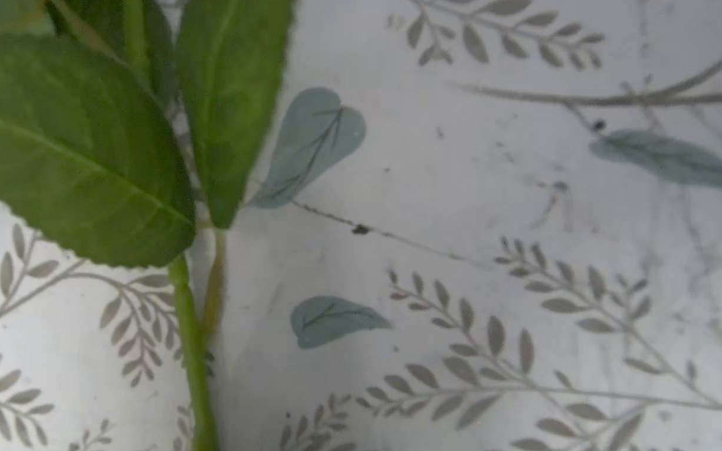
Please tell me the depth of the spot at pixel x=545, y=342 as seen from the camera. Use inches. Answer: Roughly 4.0 inches.
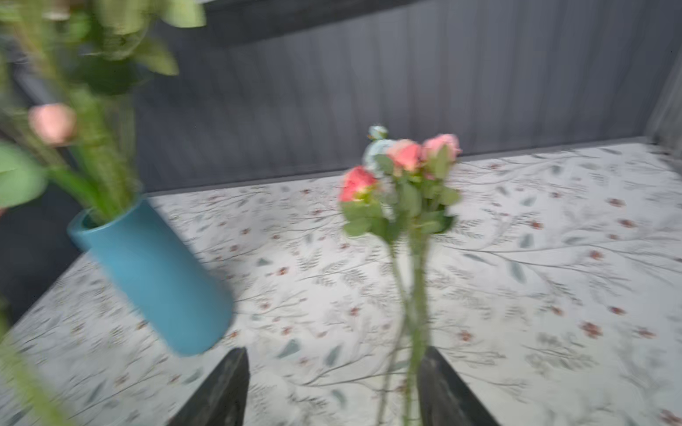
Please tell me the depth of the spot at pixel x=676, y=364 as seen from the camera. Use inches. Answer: Roughly 11.6 inches.
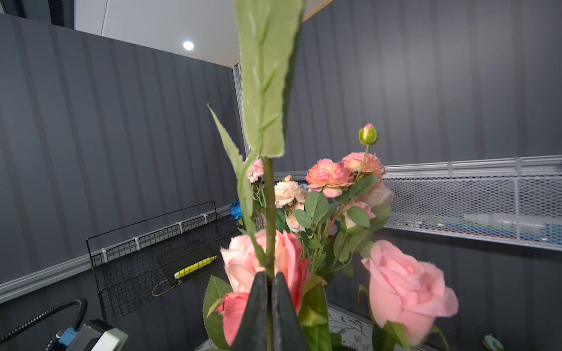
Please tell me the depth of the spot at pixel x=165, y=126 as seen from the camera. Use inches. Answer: Roughly 26.0 inches.
